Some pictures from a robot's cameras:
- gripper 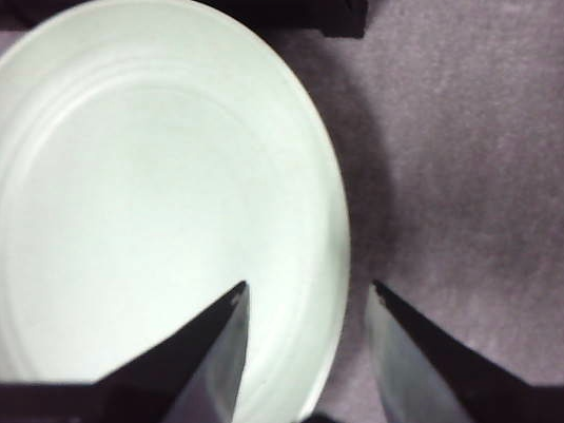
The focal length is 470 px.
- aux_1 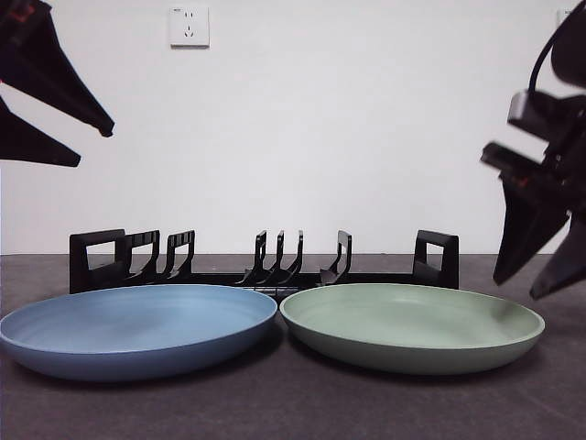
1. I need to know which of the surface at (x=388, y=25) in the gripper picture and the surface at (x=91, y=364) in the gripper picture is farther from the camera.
surface at (x=91, y=364) in the gripper picture
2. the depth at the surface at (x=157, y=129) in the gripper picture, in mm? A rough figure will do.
210
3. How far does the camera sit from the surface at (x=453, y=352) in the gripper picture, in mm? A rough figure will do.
90
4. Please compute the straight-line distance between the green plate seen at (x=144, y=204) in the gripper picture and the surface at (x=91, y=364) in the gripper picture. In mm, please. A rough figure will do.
74
